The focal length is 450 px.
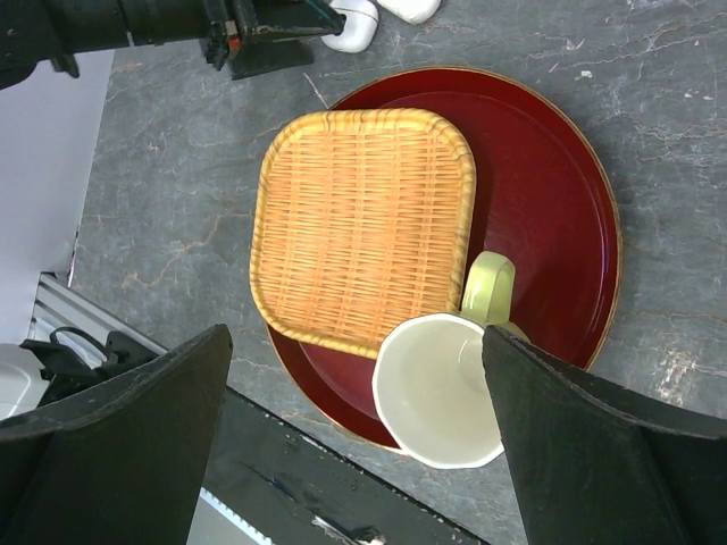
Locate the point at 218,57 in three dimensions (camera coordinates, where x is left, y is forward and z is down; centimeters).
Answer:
(11.5, 35.5, -17.4)

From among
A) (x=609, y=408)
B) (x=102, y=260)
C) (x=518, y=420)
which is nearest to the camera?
(x=609, y=408)

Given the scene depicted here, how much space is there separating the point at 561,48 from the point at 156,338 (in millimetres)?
512

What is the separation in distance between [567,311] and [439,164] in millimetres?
143

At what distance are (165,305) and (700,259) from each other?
20.37 inches

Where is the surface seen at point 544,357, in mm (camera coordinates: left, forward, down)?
(-46, 112, 21)

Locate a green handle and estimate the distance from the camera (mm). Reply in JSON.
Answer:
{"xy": [489, 286], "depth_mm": 238}

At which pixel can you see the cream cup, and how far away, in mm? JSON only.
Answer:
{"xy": [441, 390], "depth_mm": 265}

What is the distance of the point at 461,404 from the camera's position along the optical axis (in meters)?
0.261

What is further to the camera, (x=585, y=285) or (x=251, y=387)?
(x=251, y=387)

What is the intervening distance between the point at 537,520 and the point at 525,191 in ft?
0.870

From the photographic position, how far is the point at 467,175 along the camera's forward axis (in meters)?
0.321

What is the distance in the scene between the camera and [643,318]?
0.290 meters

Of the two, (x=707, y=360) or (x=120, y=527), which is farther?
(x=707, y=360)

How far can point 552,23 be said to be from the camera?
0.324m

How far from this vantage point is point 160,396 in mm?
98

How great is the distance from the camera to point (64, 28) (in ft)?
0.957

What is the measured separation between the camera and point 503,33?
1.121 ft

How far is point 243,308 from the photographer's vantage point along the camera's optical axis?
1.531ft
